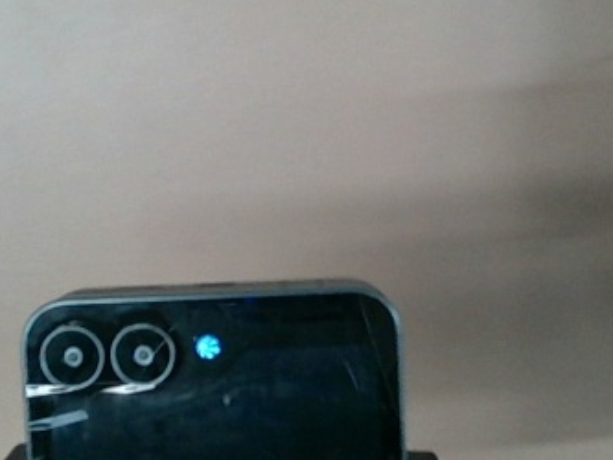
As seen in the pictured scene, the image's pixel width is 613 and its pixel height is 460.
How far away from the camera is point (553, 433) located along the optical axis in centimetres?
44.2

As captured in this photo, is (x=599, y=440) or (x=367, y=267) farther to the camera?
(x=599, y=440)

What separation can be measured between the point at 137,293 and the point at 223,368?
0.023 m

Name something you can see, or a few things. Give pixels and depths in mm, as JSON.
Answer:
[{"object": "small squarish black phone", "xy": [216, 448], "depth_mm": 147}]

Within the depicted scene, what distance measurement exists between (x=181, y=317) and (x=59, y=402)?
0.100ft

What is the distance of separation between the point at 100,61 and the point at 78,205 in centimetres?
8.0

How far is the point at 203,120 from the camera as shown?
0.388m

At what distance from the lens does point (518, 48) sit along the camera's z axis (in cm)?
39.6

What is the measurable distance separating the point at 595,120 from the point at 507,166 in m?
0.056

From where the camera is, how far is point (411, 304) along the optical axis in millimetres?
419

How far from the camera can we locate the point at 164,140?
0.389m

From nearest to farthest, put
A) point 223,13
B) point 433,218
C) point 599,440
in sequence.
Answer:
point 223,13
point 433,218
point 599,440

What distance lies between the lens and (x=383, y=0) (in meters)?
0.384

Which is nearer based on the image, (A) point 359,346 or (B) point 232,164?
(A) point 359,346

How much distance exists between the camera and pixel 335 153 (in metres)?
0.398

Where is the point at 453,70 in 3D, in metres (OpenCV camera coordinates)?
(0.081, -0.088, 0.395)

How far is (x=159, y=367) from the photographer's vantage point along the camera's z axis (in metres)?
0.142

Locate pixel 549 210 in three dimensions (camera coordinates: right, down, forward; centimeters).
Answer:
(13.9, -1.1, 41.5)
